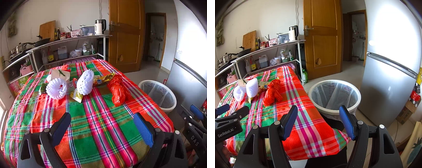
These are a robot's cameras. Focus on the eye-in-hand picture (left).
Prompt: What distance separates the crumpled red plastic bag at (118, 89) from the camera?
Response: 21.3 cm

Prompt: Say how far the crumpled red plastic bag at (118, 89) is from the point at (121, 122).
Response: 8.7 cm

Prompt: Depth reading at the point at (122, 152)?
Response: 12.0 cm

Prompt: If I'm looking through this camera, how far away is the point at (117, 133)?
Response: 15.6 cm

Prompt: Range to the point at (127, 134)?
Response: 15.4 cm

